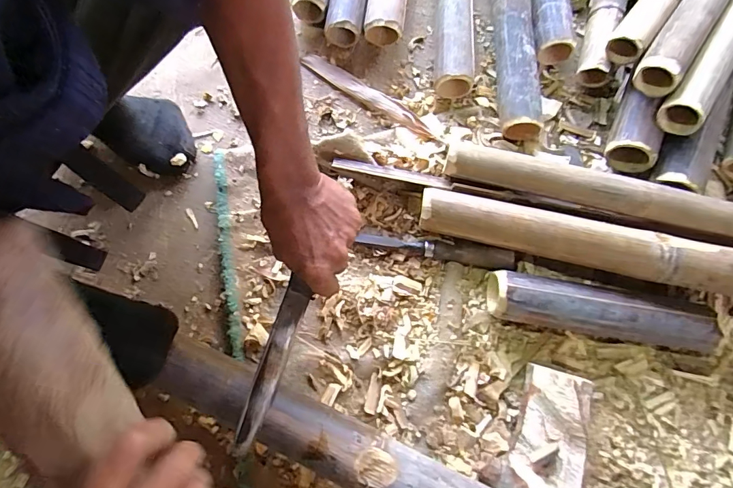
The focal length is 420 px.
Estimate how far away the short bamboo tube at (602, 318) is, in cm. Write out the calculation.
Edge pixels: (486, 294), (719, 333)
Physical size ≈ 28.0 cm
Apparent size = √((719 - 486)² + (333 - 294)²) = 236 px
Depth = focal length · physical size / apparent size = 420 · 28.0 / 236 = 49.8 cm
